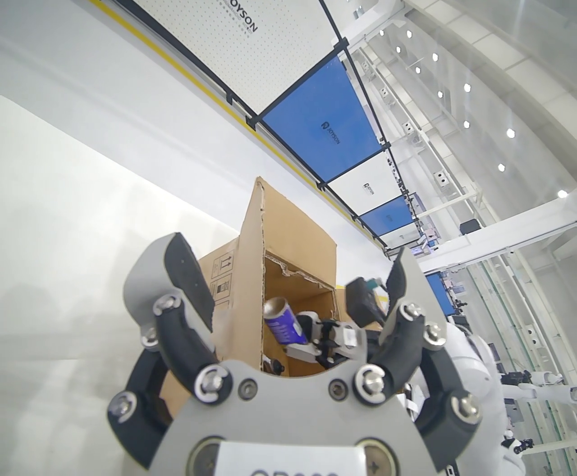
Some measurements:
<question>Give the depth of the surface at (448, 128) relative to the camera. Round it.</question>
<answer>The surface at (448, 128) appears at a camera distance of 299 inches.</answer>
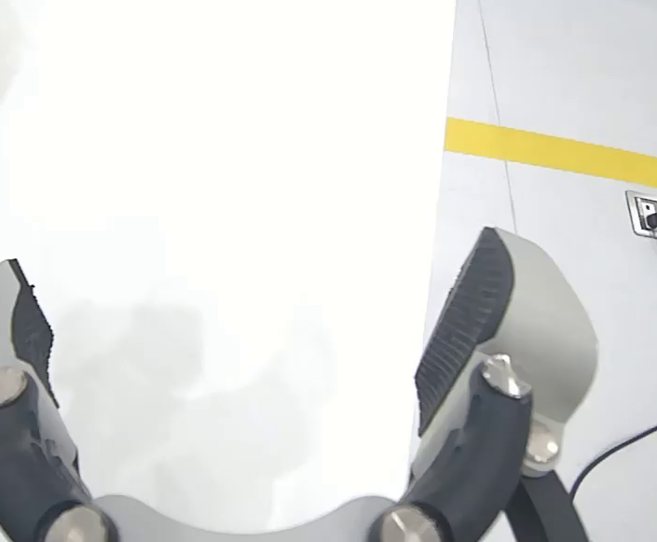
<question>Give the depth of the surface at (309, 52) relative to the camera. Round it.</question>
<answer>The surface at (309, 52) appears at a camera distance of 11 inches.</answer>
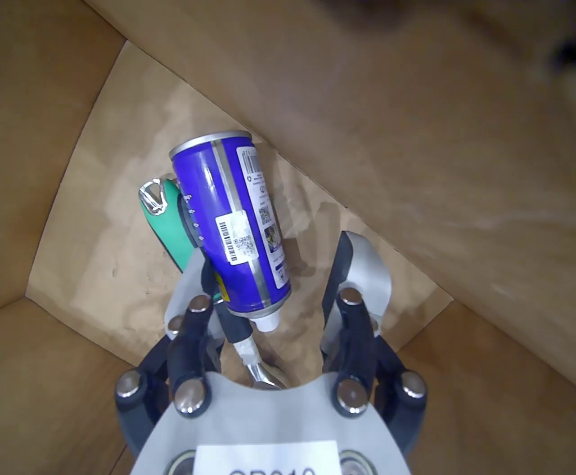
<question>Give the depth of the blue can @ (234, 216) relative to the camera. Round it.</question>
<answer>The blue can @ (234, 216) appears at a camera distance of 4 inches.</answer>
